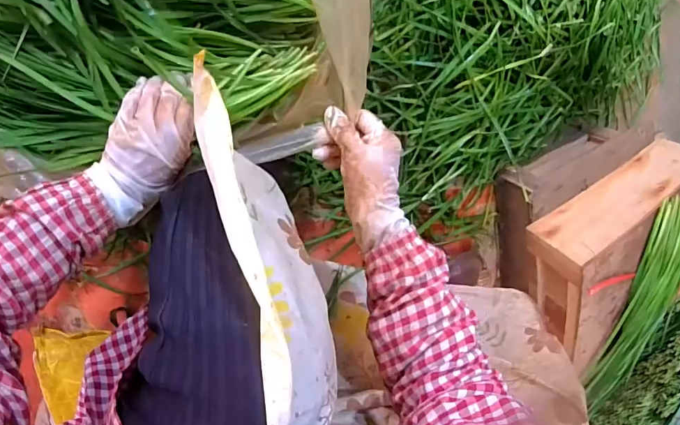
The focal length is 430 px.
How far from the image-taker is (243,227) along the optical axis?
226 millimetres

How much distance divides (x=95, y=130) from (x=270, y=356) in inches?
11.58

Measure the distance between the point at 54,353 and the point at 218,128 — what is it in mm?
401

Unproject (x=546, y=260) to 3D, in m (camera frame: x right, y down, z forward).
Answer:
(0.293, 0.077, 0.553)

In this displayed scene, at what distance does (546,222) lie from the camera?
56.7cm

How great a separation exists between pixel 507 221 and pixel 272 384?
60.2 centimetres

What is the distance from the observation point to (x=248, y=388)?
20.6cm

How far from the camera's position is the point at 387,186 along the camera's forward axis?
394 millimetres

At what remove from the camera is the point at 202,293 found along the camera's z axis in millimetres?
248

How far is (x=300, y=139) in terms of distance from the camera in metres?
0.412

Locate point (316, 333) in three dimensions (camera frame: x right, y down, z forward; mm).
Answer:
(-12, 76, 261)

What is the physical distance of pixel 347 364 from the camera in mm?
479

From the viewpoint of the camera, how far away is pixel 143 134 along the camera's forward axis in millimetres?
339

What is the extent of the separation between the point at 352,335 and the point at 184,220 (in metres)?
0.284

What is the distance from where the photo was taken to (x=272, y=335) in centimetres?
21.3

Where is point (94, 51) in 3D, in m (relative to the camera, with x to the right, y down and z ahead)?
(-0.225, -0.145, 0.327)
